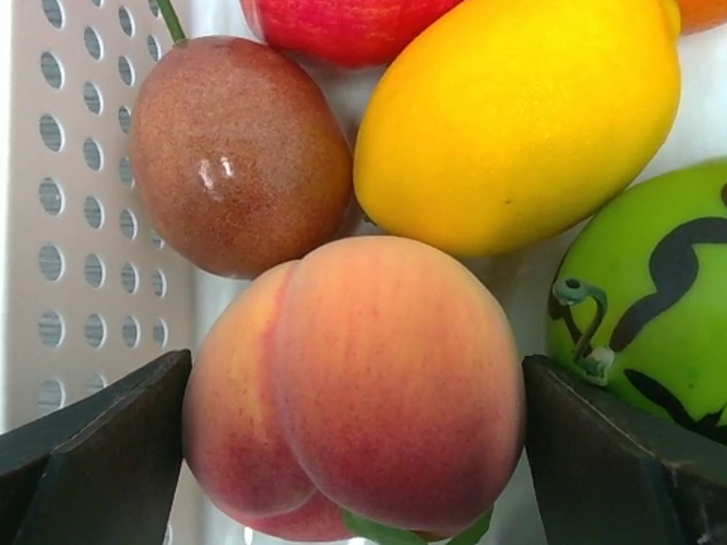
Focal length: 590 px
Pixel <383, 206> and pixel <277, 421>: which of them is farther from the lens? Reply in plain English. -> Comparing pixel <277, 421> and pixel <383, 206>, the more distant object is pixel <383, 206>.
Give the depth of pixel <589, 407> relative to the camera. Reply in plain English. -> In camera coordinates, pixel <589, 407> has a depth of 104 mm.
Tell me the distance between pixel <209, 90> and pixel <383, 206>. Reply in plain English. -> The real-world distance between pixel <209, 90> and pixel <383, 206> is approximately 51 mm.
